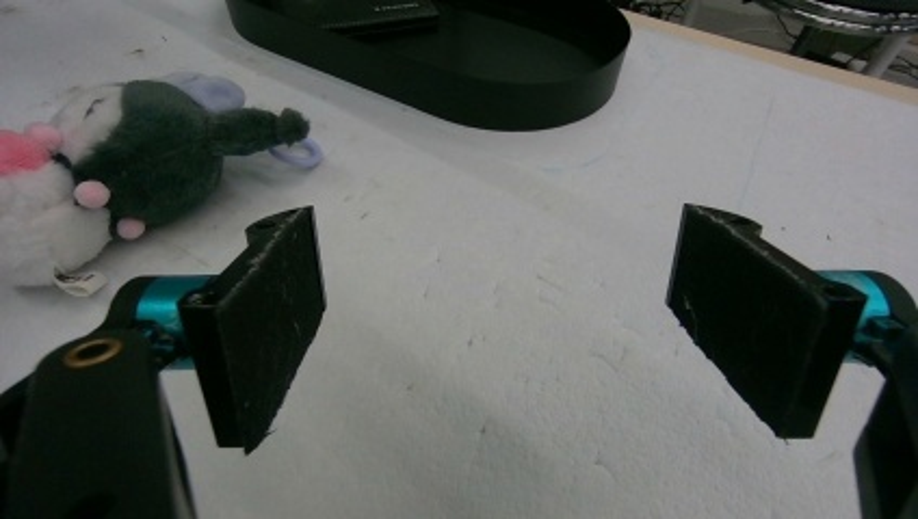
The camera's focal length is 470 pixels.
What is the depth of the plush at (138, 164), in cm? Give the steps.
Real size ≈ 5.5 cm
Edges: (104, 87), (164, 223)
Size in pixels = √((164 - 104)² + (223 - 87)²) = 149 px
Depth = focal length · real size / size in pixels = 470 · 5.5 / 149 = 17.3 cm
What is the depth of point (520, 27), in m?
0.347
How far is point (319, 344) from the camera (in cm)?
17.3
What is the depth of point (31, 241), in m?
0.163
